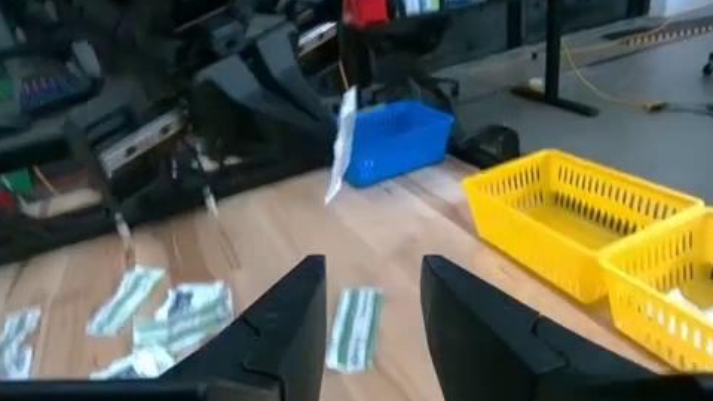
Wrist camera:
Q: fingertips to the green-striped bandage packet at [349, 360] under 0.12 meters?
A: no
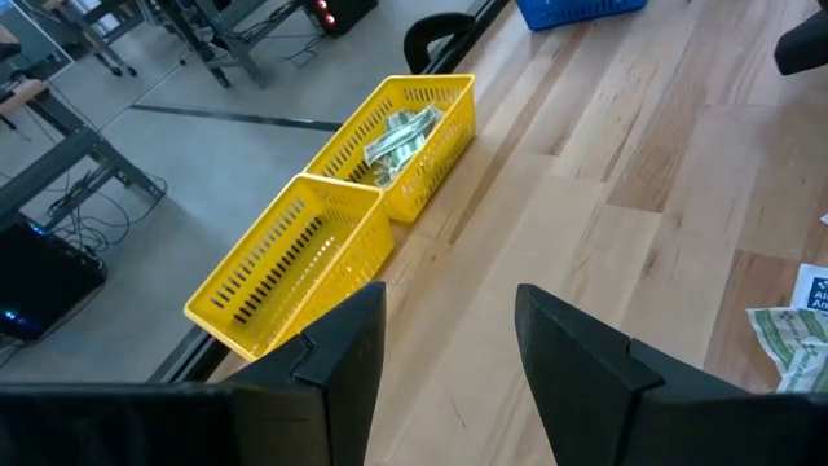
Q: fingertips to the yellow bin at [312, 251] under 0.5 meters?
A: yes
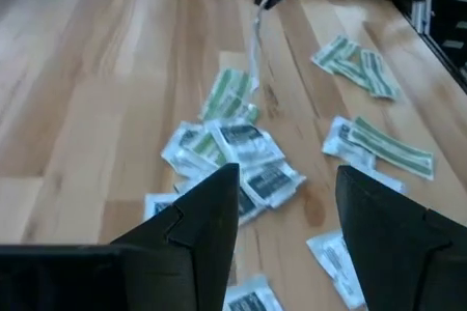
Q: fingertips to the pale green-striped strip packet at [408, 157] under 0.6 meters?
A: yes
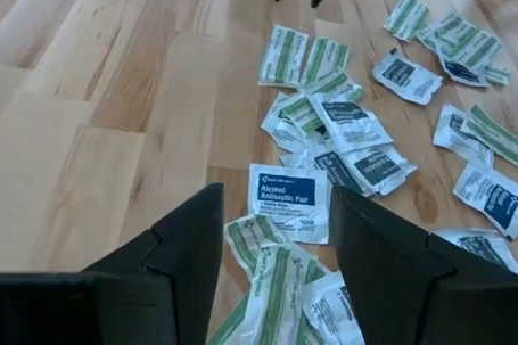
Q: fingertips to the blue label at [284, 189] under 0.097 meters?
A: no
